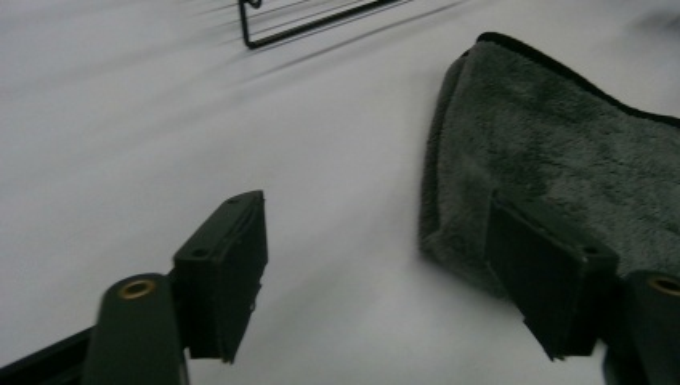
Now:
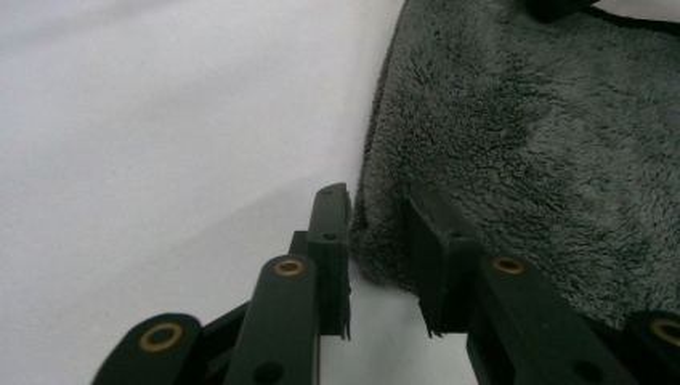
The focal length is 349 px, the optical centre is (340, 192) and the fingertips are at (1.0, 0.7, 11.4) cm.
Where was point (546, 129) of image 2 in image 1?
[560, 185]
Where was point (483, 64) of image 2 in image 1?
[512, 136]
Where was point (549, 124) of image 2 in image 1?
[562, 182]
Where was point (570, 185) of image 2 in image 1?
[585, 222]
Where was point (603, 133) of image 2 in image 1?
[608, 192]
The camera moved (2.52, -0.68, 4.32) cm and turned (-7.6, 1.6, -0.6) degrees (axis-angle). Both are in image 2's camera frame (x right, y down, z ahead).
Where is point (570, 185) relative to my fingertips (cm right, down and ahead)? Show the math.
In image 1: (585, 222)
Lens distortion: small
With the camera's turn undone = (585, 222) rotated by (7.6, -1.6, 0.6) degrees = (570, 178)
Parallax in y = 178 − 185 = -7 px, too small to triangulate
Estimated depth ≈ 11.6 cm
Right of the camera = (x − centre x) × depth ÷ focal length = (570 − 340) × 11.6 ÷ 349 = 7.6 cm
Down from the camera = (y − centre y) × depth ÷ focal length = (185 − 192) × 11.6 ÷ 349 = -0.2 cm
From the fingertips = (right, down, depth) − fingertips = (7.6, -0.2, 11.6) − (1.0, 0.7, 11.4) = (6.6, -0.9, 0.2) cm
Between the fingers? no
